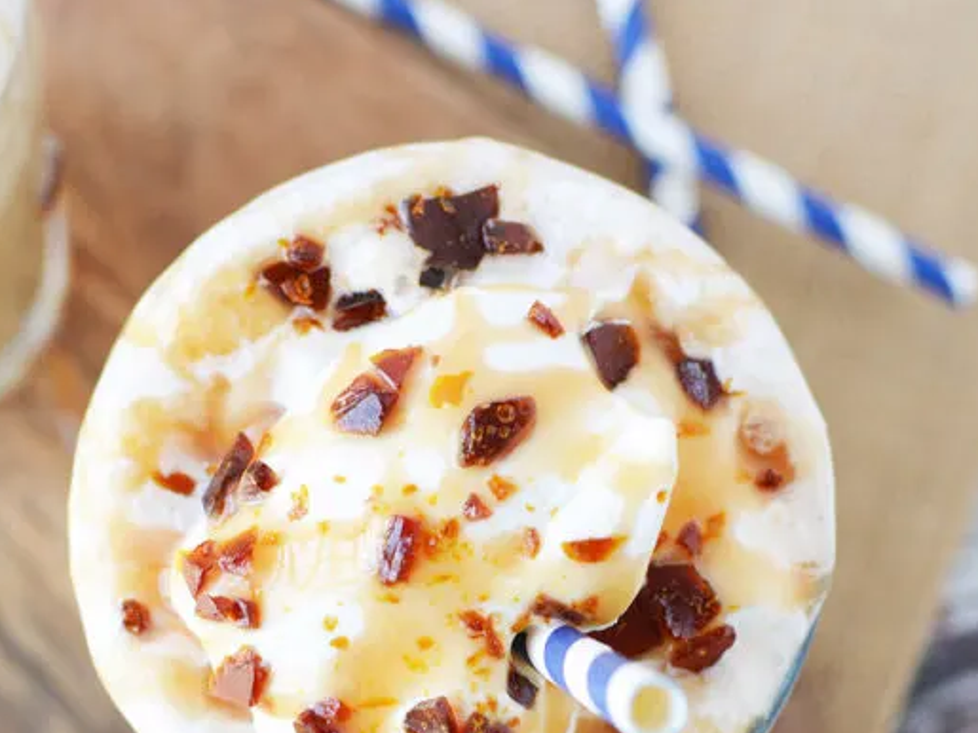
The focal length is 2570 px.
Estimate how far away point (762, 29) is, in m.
0.404
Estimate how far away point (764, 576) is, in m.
0.301
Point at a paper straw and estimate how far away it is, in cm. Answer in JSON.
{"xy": [513, 67], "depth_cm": 39.5}
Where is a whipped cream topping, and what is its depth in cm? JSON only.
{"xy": [430, 528], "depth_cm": 28.4}
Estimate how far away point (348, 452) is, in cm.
28.7
